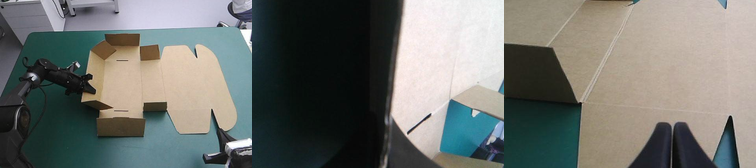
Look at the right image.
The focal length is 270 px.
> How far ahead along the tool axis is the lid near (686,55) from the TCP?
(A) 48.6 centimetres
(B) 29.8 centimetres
B
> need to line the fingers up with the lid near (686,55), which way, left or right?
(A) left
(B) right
B
